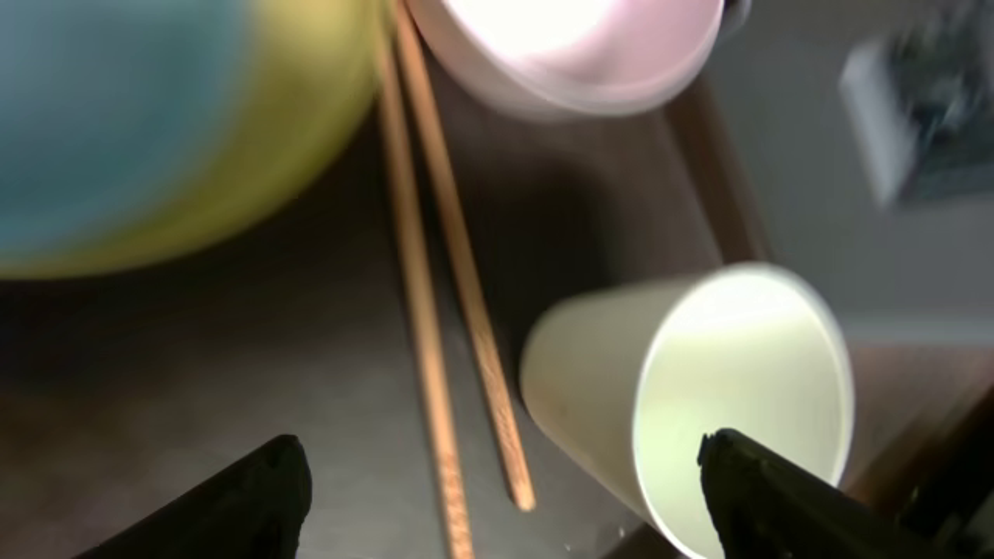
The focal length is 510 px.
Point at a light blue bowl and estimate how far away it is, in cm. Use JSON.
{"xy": [121, 69], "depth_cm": 14.4}
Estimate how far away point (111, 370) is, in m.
0.143
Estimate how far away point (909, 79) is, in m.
0.180
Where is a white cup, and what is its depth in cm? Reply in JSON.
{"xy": [556, 59], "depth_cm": 19.6}
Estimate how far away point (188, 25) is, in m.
0.150
